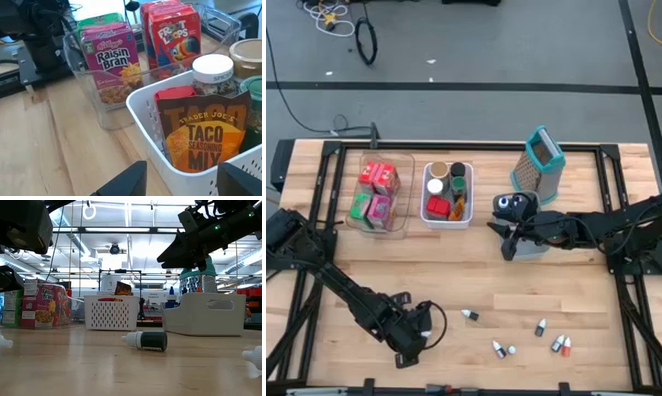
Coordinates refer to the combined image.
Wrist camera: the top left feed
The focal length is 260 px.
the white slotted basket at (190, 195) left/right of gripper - right
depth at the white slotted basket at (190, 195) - 9.1 inches
